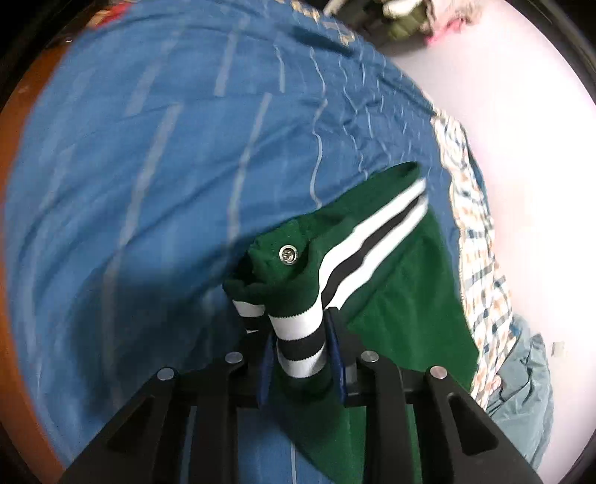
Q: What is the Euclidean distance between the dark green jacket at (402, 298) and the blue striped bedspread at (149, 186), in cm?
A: 20.7
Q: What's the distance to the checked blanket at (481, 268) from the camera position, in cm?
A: 57.0
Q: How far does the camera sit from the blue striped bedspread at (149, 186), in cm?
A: 10.4
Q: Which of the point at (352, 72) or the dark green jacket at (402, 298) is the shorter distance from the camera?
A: dark green jacket at (402, 298)
